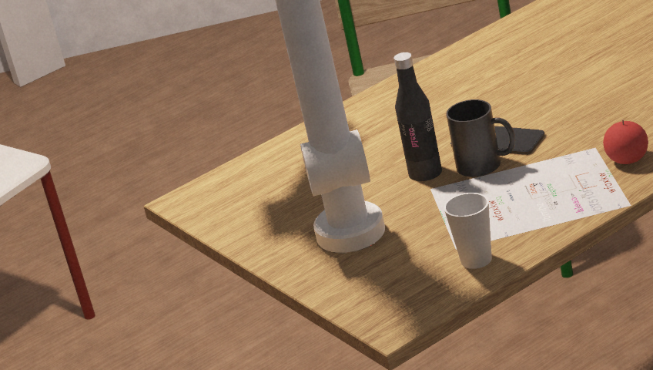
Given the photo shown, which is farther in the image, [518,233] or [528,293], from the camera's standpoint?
[528,293]

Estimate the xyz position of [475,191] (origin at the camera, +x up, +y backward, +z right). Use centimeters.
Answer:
(-1.1, -310.1, 25.5)

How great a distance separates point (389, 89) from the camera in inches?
137.46

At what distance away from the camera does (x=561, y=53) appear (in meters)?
3.480

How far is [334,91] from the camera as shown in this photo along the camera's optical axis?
9.582 ft

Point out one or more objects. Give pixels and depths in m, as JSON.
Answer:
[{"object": "cup", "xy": [470, 228], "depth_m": 2.848}]

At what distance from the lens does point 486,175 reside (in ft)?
10.303

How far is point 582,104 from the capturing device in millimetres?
3291

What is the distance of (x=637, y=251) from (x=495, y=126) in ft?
4.008

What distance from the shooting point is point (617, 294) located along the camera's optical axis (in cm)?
423.4

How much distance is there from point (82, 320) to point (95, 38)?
1.633m

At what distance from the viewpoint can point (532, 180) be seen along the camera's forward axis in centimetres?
309.4

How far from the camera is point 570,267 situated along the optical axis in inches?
170.20

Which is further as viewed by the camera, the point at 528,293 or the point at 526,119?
the point at 528,293

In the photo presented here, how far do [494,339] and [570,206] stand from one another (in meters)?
1.221

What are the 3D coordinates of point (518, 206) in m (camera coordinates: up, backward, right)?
(-0.037, -3.030, 0.322)

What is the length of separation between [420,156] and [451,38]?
2.480 m

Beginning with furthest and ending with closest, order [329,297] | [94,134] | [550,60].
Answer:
[94,134], [550,60], [329,297]
